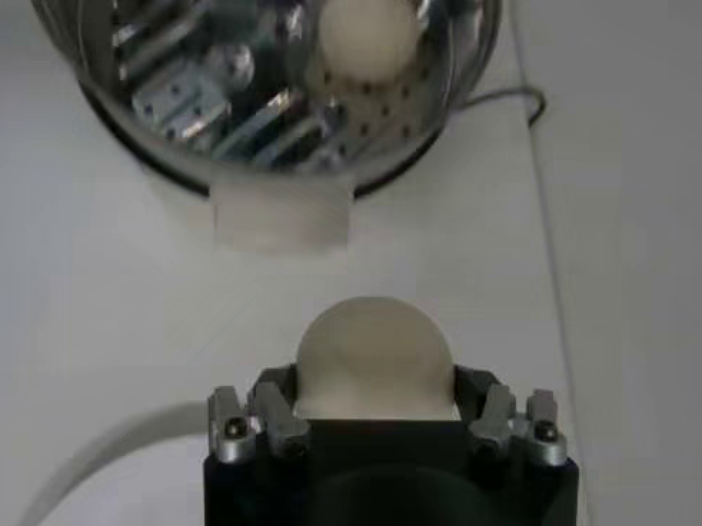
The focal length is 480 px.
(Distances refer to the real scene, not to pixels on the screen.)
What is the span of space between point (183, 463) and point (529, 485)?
349 millimetres

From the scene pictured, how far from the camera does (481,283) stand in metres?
0.512

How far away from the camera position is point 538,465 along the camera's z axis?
148 mm

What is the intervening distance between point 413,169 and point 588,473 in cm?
37.1

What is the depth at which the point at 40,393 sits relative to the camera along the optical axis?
0.411m

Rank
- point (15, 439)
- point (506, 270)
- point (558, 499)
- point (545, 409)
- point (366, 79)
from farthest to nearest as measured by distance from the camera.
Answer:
point (506, 270), point (15, 439), point (366, 79), point (545, 409), point (558, 499)

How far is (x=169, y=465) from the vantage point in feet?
1.322

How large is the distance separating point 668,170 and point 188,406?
482 mm

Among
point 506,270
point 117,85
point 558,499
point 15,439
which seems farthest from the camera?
point 506,270

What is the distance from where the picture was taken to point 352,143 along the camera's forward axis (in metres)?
0.356

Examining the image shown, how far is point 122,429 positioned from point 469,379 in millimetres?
340

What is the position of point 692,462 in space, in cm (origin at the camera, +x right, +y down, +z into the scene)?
(28.9, 16.8, 39.4)

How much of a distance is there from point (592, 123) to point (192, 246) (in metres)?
0.424

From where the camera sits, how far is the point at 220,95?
1.124ft

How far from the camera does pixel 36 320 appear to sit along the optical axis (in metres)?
0.424

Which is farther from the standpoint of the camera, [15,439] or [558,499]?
[15,439]

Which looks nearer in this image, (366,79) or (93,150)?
(366,79)

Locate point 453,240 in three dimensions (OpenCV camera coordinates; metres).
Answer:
(0.112, -0.024, 0.517)

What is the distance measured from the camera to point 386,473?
0.445 feet

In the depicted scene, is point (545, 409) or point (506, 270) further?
point (506, 270)

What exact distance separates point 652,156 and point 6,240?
1.965 feet

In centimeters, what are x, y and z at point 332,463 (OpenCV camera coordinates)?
(-0.6, 6.2, 14.6)

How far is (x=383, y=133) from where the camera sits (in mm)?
362
